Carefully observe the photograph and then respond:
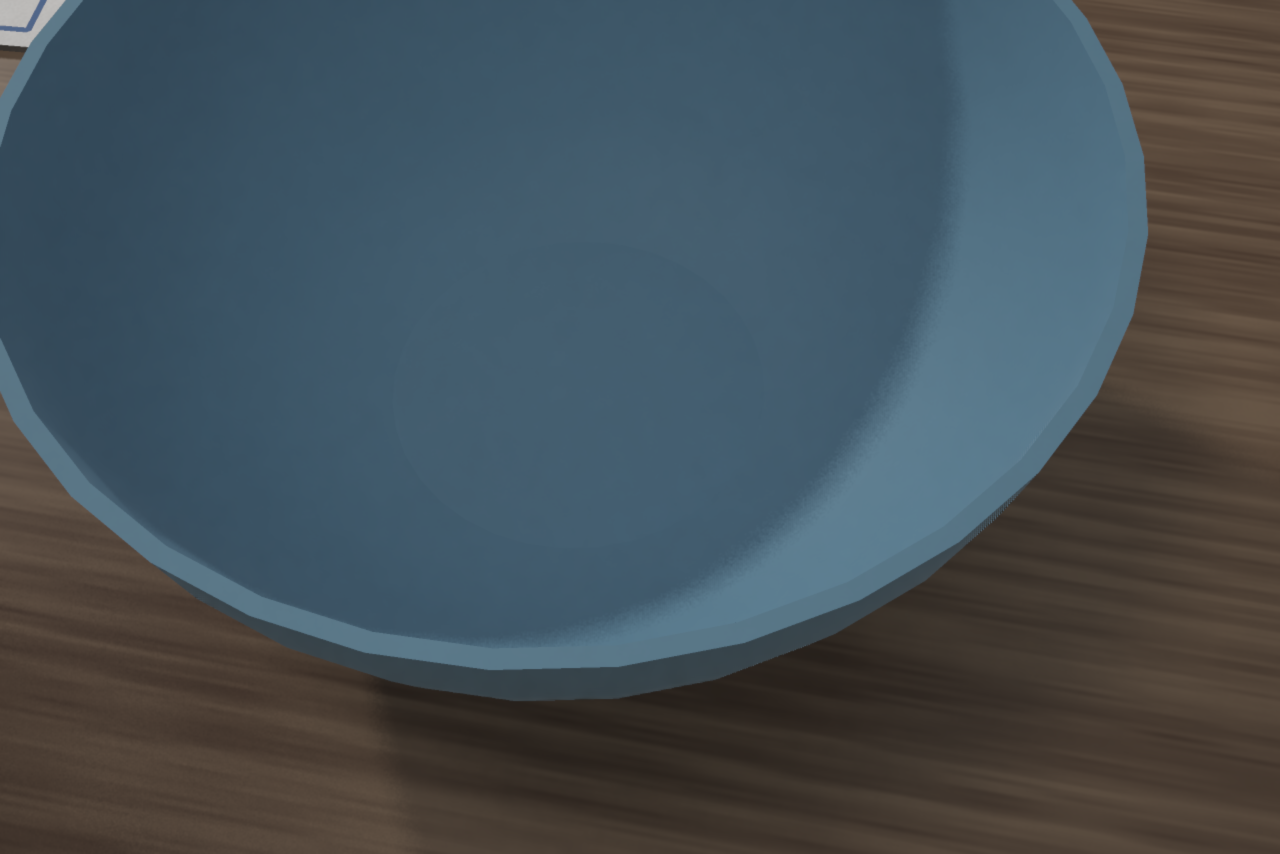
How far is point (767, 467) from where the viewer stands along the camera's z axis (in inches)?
11.04

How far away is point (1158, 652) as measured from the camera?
265mm

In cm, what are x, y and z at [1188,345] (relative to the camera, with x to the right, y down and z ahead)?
(11.7, -1.7, 30.3)

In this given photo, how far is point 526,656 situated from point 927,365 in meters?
0.120

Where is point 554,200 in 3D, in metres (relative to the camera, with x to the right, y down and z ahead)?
(-0.019, -0.050, 0.317)

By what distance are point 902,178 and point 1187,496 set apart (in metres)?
0.085

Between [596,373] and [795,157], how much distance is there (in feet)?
0.210

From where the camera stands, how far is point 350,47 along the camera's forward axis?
299mm

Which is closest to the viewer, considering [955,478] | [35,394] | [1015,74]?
[35,394]

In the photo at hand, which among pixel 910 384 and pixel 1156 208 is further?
pixel 1156 208

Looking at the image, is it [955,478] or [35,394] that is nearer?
[35,394]

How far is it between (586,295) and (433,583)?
0.077 meters

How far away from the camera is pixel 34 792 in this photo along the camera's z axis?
25.2 centimetres

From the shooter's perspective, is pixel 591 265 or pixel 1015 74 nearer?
pixel 1015 74

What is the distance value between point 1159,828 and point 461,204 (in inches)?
7.42

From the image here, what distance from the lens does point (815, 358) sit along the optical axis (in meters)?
0.293

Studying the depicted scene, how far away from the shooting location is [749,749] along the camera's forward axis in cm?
25.5

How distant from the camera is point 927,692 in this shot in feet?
0.855

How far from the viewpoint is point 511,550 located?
0.272 meters

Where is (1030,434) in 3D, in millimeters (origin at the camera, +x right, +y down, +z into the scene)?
(61, 1, 221)

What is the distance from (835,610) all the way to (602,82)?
16.6 cm

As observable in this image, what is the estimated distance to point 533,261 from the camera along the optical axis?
1.022 feet

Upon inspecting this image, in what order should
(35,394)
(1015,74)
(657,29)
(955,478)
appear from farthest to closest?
1. (657,29)
2. (1015,74)
3. (955,478)
4. (35,394)
